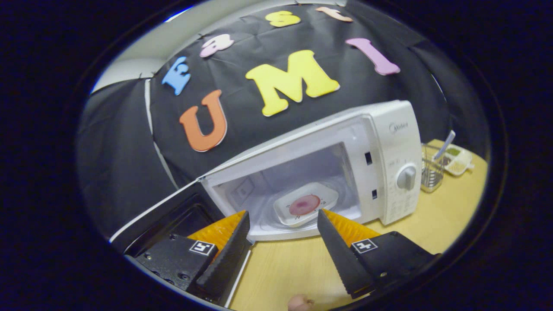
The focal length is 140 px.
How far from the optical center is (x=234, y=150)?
1.934ft

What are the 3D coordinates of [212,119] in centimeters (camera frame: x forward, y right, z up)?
(57.9, -30.4, 21.0)

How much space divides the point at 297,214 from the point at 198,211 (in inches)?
9.20

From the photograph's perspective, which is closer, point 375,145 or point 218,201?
point 375,145

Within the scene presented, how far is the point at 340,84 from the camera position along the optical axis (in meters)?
0.442

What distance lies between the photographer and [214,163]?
620 millimetres

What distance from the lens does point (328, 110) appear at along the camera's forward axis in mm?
480

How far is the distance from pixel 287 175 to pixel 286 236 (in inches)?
11.19

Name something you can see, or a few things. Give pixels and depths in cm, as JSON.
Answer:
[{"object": "microwave oven", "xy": [389, 147], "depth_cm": 13.6}]

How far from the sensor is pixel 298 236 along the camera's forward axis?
275mm

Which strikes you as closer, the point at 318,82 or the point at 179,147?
the point at 318,82

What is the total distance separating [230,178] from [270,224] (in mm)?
189

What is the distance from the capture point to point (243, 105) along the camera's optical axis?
0.543 metres

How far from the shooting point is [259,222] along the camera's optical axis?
1.145ft

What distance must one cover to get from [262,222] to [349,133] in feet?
1.065

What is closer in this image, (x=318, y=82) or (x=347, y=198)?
(x=347, y=198)

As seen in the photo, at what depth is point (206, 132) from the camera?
0.596m

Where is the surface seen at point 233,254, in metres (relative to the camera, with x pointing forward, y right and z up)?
(0.076, -0.033, -0.080)
